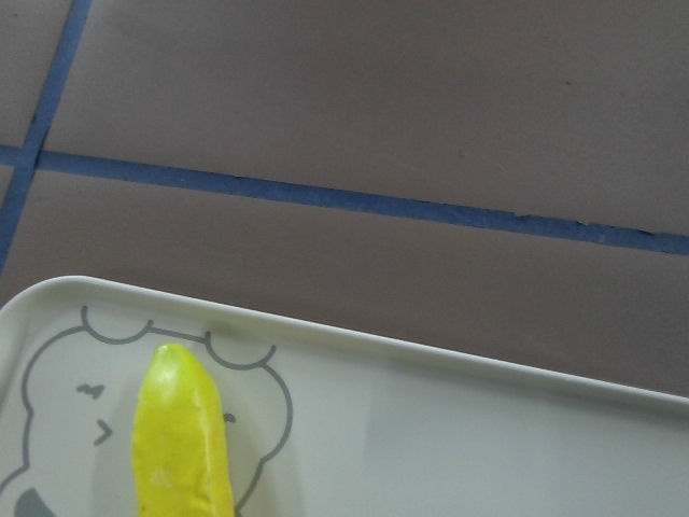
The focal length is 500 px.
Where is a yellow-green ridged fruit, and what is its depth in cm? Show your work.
Location: (178, 436)
Endpoints: (132, 437), (223, 427)
Span in pixels = sqrt((223 - 132)**2 + (437 - 427)**2) = 92 px
Actual span ~ 3.1 cm
Distance from the camera = focal length * actual span / span in pixels = 500 * 3.1 / 92 = 16.8 cm
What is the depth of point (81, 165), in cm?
23.0
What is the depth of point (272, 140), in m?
0.24
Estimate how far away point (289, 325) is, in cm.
21.4
